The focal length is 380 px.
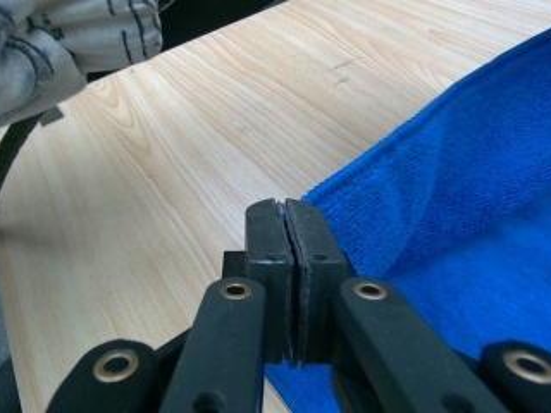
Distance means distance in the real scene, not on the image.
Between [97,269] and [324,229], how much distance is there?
7.22 inches

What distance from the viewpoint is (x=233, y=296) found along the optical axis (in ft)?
0.224

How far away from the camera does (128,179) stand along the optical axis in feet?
0.891

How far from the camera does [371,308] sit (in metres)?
0.066

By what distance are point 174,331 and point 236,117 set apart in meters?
0.181

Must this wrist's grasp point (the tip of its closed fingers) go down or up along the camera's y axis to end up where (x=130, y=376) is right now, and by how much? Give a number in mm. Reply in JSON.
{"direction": "down", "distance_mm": 18}

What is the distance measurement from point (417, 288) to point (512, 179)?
0.270 feet

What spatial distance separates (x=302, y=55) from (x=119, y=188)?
8.40 inches

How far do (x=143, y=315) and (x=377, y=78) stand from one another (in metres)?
0.265

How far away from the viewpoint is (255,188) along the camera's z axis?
25.7 cm

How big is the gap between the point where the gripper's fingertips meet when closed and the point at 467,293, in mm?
135

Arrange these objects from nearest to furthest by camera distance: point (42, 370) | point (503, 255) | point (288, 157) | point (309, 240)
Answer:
point (309, 240) < point (42, 370) < point (503, 255) < point (288, 157)

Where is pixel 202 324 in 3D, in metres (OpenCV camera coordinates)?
(-0.012, 0.019, 0.060)

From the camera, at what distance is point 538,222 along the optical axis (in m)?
0.221

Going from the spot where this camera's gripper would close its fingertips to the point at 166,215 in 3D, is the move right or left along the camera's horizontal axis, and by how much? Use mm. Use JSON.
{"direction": "left", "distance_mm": 74}

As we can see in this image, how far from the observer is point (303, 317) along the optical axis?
78 millimetres

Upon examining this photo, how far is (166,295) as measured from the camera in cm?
20.9

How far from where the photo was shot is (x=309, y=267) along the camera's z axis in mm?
76

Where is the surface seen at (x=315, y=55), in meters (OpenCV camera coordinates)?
(0.038, -0.144, 0.360)

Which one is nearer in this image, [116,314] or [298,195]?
[116,314]

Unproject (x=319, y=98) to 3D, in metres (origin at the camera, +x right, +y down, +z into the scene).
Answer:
(0.036, -0.090, 0.315)

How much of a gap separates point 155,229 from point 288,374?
0.402 feet

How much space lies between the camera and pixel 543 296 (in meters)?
0.194

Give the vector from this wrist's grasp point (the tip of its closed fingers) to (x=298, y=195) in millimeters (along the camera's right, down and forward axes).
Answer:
(15, -14, 137)

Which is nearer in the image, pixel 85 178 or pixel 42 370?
pixel 42 370

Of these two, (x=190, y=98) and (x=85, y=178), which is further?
(x=190, y=98)

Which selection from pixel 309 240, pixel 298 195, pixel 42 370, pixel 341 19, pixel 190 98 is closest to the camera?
pixel 309 240
